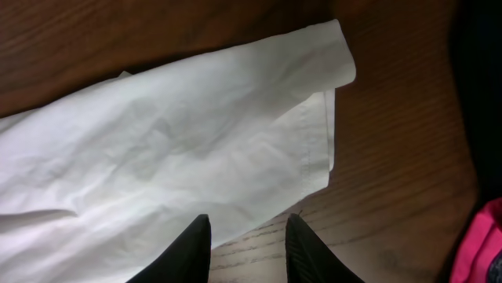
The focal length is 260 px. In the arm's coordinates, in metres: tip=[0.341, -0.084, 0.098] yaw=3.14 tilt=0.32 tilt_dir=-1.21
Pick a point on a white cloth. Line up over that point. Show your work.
White cloth: pixel (192, 137)
Where the gripper would land: (265, 167)
Gap right in the picture ≈ -0.059 m
Gap up in the picture ≈ 0.022 m
Picture right, in the arm's axes = (cos(yaw), sin(yaw)) = (cos(3.14), sin(3.14)) = (-1.000, 0.002)
Picture up, in the arm's axes = (-sin(yaw), cos(yaw)) = (-0.002, -1.000)
Move = gap right * picture right + gap up * picture up = -0.059 * (-1.000, 0.002) + 0.022 * (-0.002, -1.000) = (0.059, -0.022) m
Goal = tip + move = (0.341, -0.084) + (0.059, -0.022) = (0.400, -0.106) m
Distance to move = sqrt(0.059^2 + (-0.022)^2) = 0.063 m
Lined up already (within 0.02 m)? 0.063 >= 0.02, so no
